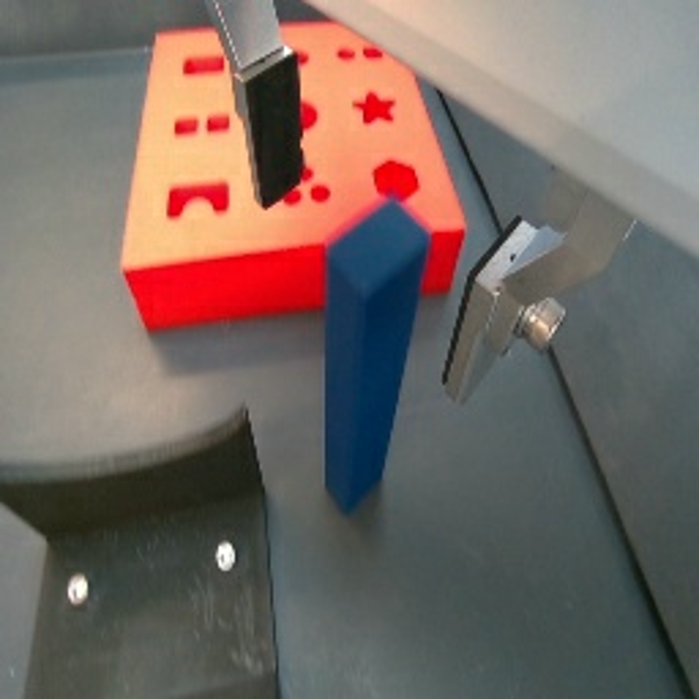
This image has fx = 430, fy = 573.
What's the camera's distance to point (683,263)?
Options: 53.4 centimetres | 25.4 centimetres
25.4 centimetres

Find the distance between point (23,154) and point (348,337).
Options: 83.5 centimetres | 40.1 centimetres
40.1 centimetres

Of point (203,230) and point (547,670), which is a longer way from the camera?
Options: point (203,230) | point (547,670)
point (203,230)

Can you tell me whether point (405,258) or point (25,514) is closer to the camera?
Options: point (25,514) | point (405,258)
point (405,258)

